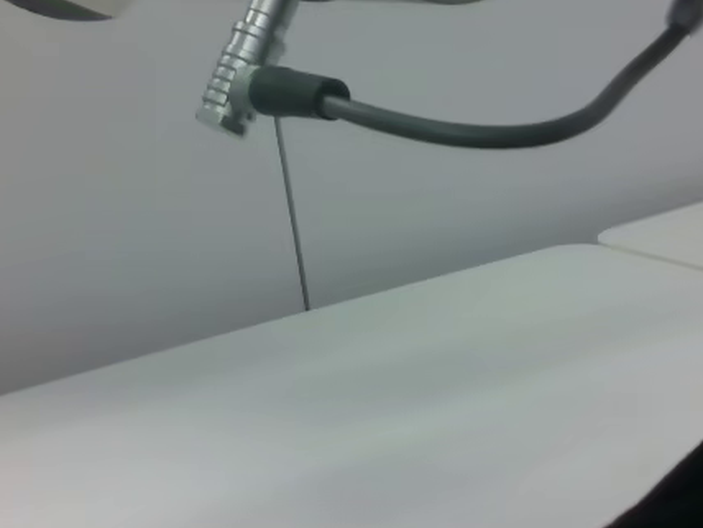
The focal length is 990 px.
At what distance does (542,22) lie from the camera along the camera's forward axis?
77.6 cm

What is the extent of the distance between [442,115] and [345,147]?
8.1cm

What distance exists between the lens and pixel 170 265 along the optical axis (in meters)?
0.701

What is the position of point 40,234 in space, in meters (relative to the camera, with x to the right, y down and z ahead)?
(-0.211, -0.020, 0.666)

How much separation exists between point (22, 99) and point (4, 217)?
7.9 centimetres

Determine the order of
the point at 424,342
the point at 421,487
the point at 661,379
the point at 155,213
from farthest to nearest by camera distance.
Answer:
1. the point at 155,213
2. the point at 424,342
3. the point at 661,379
4. the point at 421,487

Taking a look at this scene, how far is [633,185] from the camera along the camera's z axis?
83.1cm

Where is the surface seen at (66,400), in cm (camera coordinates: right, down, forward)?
(-16.7, 8.0, 58.0)

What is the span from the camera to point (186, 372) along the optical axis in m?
0.594

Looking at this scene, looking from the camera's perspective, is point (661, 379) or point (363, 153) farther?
point (363, 153)

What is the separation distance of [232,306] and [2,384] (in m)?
0.167

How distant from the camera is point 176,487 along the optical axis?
0.451 metres

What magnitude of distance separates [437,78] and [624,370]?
32.1cm

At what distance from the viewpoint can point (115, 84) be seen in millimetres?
668

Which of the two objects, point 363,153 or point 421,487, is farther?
point 363,153

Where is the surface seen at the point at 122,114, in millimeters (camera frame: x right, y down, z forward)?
(-156, -102, 672)

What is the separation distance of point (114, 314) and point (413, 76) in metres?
0.282

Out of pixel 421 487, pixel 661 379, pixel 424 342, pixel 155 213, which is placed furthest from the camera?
pixel 155 213

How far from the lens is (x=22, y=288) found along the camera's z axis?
66.7cm

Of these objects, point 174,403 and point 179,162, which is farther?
point 179,162

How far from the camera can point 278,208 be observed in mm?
726

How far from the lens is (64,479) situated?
1.555 ft

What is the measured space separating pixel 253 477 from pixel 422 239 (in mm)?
356
